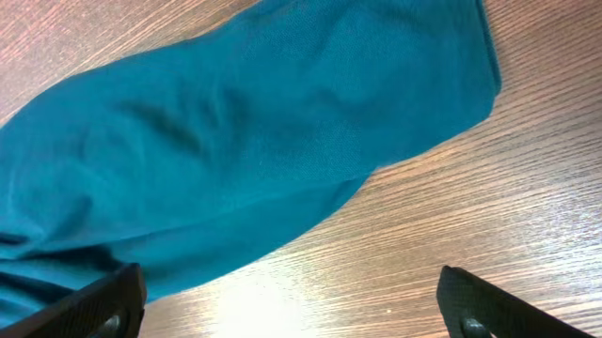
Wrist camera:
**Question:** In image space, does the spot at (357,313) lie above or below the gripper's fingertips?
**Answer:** The spot at (357,313) appears below the gripper's fingertips in the image.

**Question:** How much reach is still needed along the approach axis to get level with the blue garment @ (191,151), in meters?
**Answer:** Moving straight along its axis, the tool tip reaches the level of the blue garment @ (191,151) after 0.130 m.

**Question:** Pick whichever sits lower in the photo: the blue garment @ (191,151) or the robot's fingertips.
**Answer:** The robot's fingertips are lower in the photo.

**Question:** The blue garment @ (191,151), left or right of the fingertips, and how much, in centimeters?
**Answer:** The left/right gap between the gripper fingers and the blue garment @ (191,151) measures 7.7 cm left.

